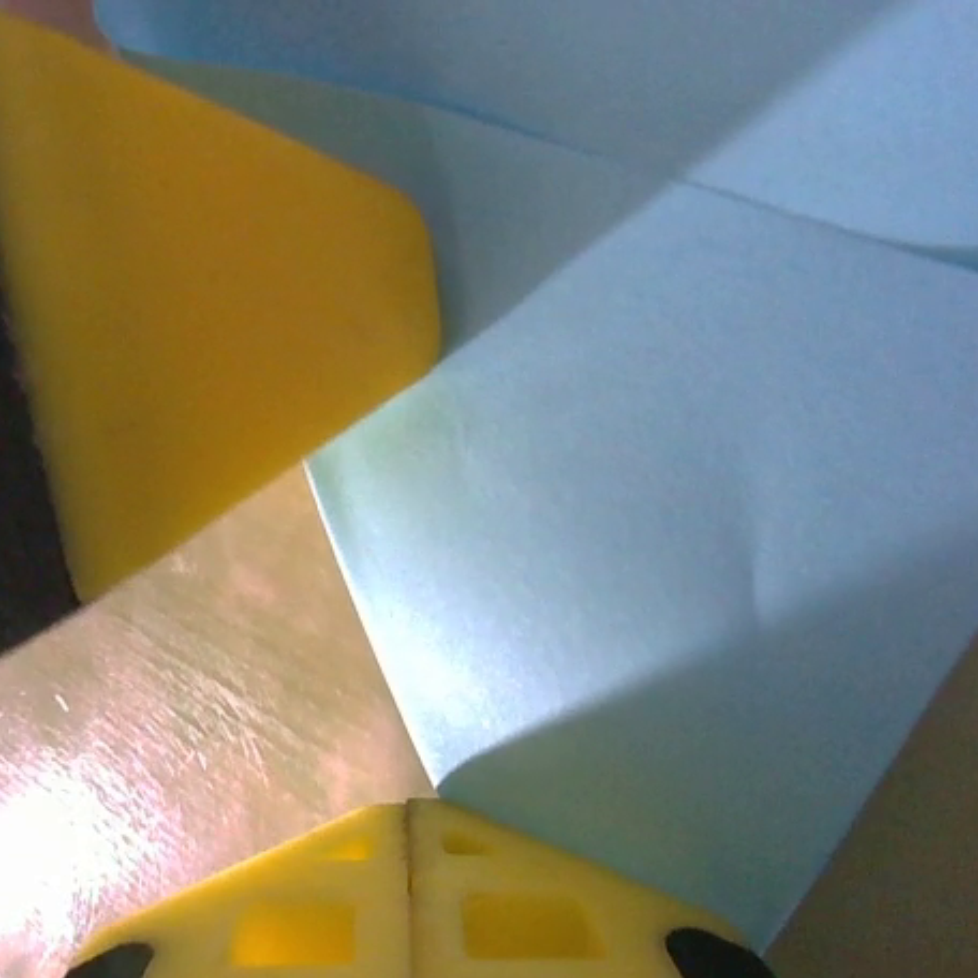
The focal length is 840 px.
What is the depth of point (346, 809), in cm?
10.2
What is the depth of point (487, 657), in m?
0.084
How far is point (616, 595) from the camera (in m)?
0.074
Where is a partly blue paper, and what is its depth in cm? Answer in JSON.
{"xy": [732, 462], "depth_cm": 6.6}
